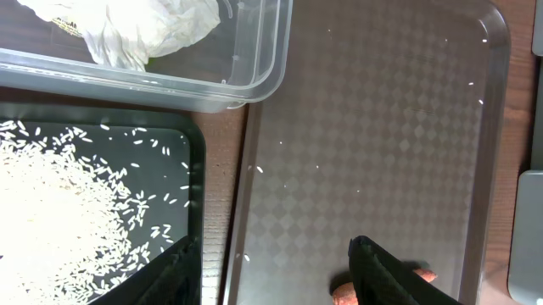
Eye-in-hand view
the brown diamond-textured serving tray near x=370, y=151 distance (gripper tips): 8.5 inches.
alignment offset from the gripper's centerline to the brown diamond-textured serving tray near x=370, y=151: Right: 3.9 inches / down: 2.0 inches.
